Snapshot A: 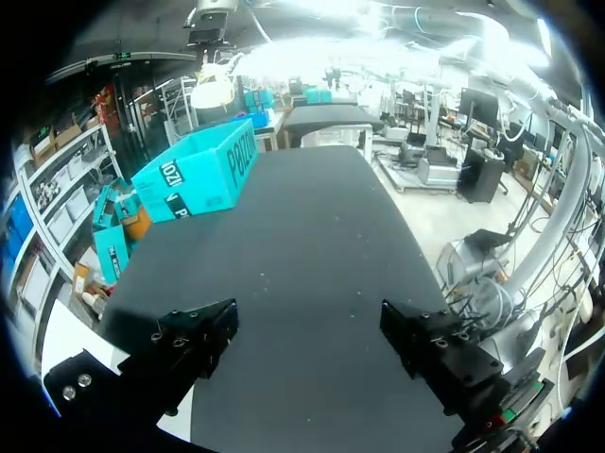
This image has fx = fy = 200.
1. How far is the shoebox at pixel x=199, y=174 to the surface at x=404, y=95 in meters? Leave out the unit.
3.84
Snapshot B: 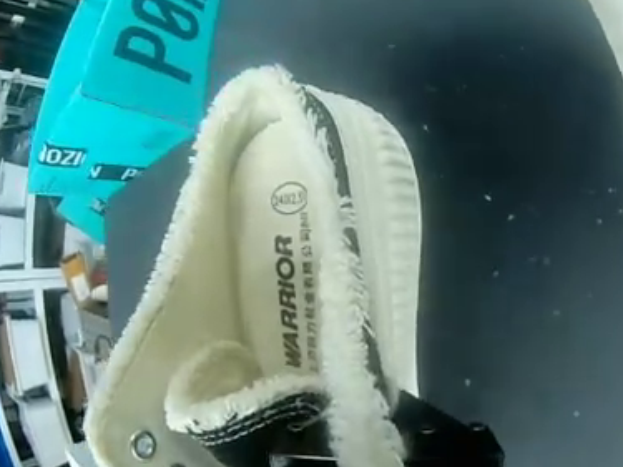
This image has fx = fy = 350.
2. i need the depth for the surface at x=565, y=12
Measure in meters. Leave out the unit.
0.17
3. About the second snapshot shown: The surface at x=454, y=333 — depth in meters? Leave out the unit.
0.20
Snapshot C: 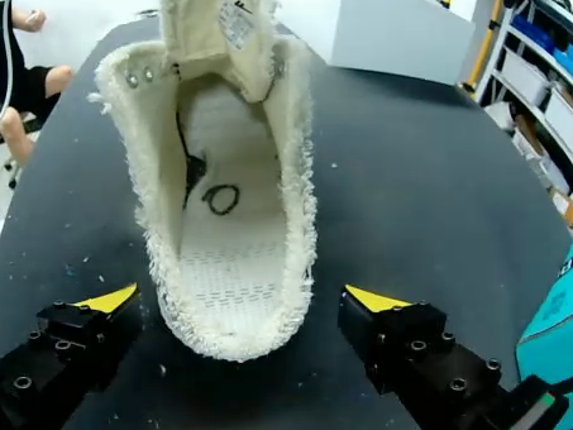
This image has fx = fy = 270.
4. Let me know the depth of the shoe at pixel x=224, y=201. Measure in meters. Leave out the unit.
0.16
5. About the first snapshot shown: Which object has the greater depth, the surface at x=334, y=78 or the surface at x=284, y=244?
surface at x=334, y=78
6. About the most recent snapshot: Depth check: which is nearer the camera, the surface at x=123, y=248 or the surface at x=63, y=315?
surface at x=63, y=315
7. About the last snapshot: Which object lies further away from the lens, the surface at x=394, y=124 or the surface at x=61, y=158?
surface at x=394, y=124
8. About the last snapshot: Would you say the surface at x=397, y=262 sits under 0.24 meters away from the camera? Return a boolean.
True
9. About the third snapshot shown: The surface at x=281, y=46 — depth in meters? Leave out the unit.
0.11
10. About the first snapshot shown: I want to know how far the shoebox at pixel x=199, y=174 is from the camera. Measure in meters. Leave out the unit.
0.39
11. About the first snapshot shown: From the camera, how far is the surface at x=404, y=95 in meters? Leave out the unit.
2.69
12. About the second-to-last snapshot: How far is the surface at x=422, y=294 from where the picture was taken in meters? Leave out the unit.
0.22
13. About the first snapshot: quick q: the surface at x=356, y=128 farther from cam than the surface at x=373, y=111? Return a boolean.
False
